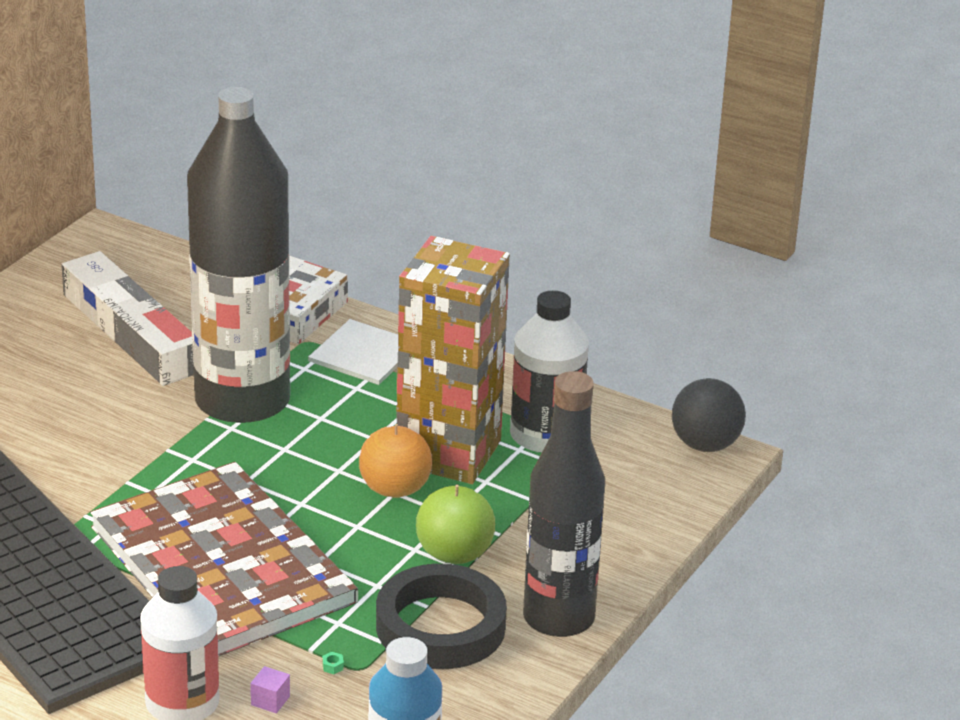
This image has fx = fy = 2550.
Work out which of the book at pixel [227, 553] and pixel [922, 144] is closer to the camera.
The book at pixel [227, 553], by the look of it.
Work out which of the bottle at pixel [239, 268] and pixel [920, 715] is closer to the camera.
The bottle at pixel [239, 268], by the look of it.
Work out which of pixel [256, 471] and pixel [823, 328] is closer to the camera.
Pixel [256, 471], by the look of it.
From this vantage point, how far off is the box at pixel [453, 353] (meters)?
Somewhere near 2.18 m.
